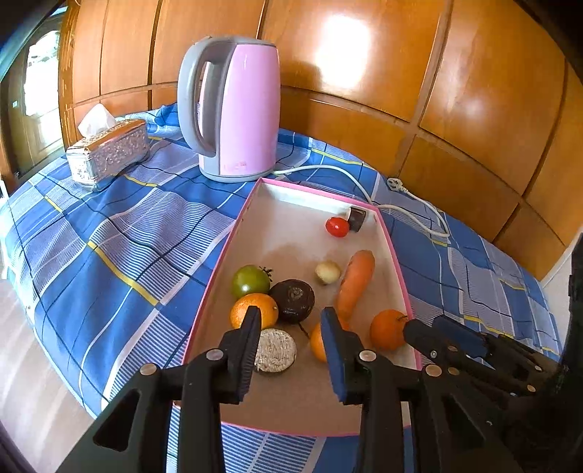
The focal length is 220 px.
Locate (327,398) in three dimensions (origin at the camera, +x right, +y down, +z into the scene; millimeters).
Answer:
(31, 118, 152)

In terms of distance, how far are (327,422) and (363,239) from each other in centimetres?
23.8

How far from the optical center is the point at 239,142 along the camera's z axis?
0.305m

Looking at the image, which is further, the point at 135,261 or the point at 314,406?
the point at 135,261

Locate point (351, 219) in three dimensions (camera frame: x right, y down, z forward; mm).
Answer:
(86, -48, 300)

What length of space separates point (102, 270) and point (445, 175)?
0.660 metres

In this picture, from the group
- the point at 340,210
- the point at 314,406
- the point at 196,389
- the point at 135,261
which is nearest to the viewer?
the point at 196,389

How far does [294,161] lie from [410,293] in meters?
0.347

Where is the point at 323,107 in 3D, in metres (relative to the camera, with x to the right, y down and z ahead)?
(0.075, -0.328, 0.422)

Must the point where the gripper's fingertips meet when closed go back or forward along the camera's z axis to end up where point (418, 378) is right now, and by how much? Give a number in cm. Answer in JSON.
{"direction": "back", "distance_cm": 6.6}

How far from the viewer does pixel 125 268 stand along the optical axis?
0.198 m

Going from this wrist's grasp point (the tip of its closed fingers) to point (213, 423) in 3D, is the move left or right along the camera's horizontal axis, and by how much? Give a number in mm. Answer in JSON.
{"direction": "left", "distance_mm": 21}

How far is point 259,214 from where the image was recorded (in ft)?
0.956

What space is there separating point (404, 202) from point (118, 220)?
51.1 cm

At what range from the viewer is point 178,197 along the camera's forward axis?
0.301 meters

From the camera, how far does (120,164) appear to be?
12.93 inches

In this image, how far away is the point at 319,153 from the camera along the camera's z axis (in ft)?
1.542

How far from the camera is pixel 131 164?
0.359 meters

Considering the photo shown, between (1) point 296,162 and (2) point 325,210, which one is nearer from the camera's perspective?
(2) point 325,210

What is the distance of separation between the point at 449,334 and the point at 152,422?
19.9cm

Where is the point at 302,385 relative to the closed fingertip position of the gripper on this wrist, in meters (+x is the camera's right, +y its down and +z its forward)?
(0.011, 0.071, 0.027)

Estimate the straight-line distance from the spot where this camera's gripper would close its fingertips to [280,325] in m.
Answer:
0.067

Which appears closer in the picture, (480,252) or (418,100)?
(418,100)

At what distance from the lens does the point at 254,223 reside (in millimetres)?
274

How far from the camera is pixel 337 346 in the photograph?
8.5 centimetres

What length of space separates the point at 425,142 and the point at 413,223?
0.217 m

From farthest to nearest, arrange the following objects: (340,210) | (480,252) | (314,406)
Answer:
(480,252)
(340,210)
(314,406)
